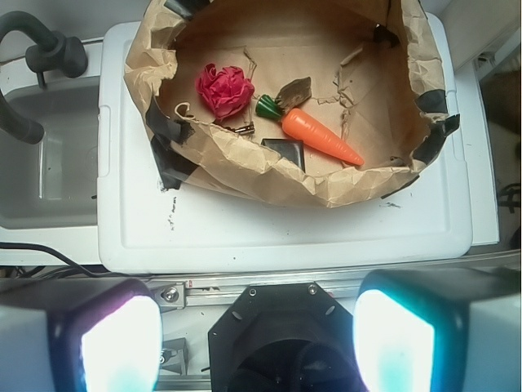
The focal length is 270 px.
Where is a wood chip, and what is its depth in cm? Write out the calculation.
Pixel: (295, 91)
Edge pixels: (289, 83), (301, 104)
Size in the image = sqrt((301 - 289)^2 + (104 - 83)^2) = 24 px
Real size: about 2.7 cm
Depth = focal length * real size / size in the image = 270 * 2.7 / 24 = 30.4 cm
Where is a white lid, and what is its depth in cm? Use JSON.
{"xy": [285, 221], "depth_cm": 28.9}
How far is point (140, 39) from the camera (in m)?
0.202
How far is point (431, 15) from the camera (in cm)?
30.3
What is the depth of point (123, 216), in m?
0.291
